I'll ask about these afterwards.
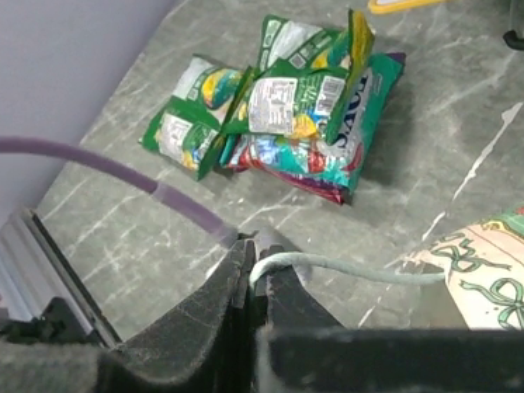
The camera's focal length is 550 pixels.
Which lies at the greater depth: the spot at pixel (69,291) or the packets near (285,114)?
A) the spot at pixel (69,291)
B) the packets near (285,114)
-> A
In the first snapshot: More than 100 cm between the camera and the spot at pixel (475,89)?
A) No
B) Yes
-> A
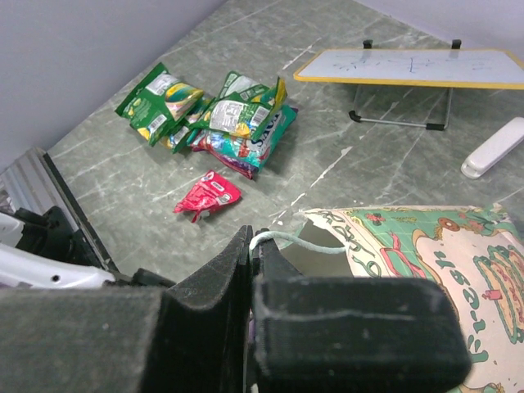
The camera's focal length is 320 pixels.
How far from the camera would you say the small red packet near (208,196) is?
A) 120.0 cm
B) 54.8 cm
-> B
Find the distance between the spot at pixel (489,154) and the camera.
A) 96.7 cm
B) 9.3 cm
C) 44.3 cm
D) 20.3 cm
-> C
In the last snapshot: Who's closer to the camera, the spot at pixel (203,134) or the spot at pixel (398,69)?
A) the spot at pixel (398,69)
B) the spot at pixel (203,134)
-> A
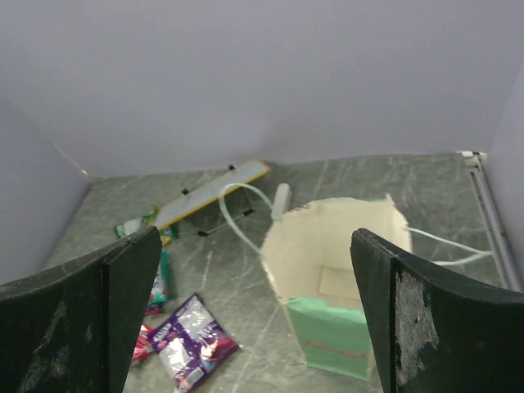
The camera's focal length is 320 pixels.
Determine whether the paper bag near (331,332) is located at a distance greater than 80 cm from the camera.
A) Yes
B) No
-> B
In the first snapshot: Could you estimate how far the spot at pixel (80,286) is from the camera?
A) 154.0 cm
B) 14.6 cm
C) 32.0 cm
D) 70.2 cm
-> D
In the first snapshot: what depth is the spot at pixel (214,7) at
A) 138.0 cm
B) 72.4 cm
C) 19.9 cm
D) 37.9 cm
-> B
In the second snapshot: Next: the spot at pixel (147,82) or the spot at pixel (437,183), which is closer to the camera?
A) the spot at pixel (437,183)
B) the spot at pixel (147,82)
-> A
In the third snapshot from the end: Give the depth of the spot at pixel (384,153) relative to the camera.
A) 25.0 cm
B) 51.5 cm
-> B
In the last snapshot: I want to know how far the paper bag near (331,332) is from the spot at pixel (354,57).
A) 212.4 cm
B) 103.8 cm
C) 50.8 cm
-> C
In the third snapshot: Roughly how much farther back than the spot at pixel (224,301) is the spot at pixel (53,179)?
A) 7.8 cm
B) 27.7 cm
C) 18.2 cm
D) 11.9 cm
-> B
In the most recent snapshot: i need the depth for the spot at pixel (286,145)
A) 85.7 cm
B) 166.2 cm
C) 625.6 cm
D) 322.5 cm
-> A
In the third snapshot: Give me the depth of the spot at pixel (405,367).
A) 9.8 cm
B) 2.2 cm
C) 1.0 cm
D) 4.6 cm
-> A
